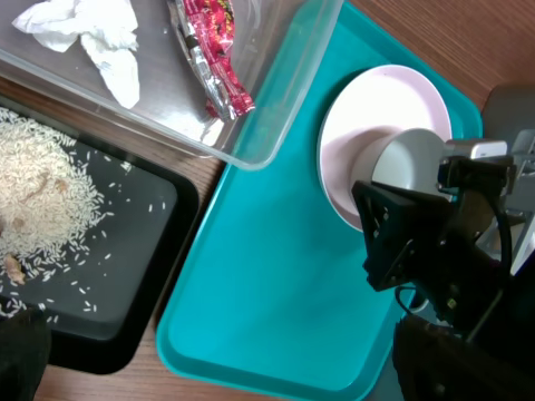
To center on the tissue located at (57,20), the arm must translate left.
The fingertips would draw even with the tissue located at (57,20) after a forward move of 21.2 cm.
